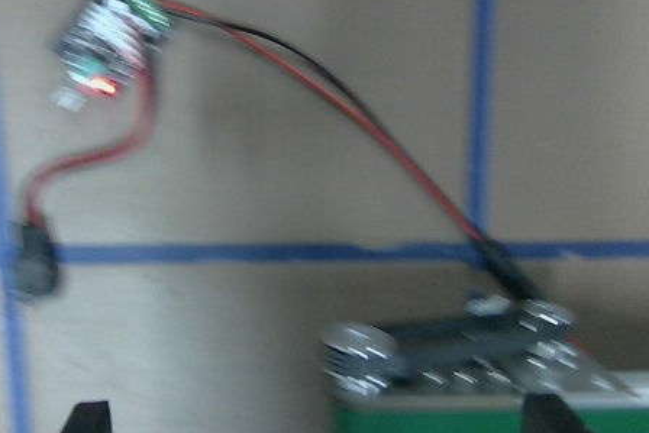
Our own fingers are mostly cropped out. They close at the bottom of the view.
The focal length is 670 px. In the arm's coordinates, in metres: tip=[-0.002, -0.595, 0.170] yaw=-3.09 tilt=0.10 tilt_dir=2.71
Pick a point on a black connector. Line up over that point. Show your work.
Black connector: at (38, 278)
Where the gripper would land: (255, 229)
Error right in the picture ≈ -0.106 m
Error up in the picture ≈ -0.017 m
Picture right, in the arm's axes = (cos(yaw), sin(yaw)) = (cos(-3.09), sin(-3.09)) = (-0.999, -0.052)
Picture up, in the arm's axes = (-sin(yaw), cos(yaw)) = (0.052, -0.999)
Move = error right * picture right + error up * picture up = -0.106 * (-0.999, -0.052) + (-0.017) * (0.052, -0.999) = (0.105, 0.022) m
Goal = tip + move = (-0.002, -0.595) + (0.105, 0.022) = (0.103, -0.573) m
Distance to move = sqrt(0.105^2 + 0.022^2) = 0.107 m
Lined up to begin with (within 0.02 m)? 0.107 >= 0.02, so no
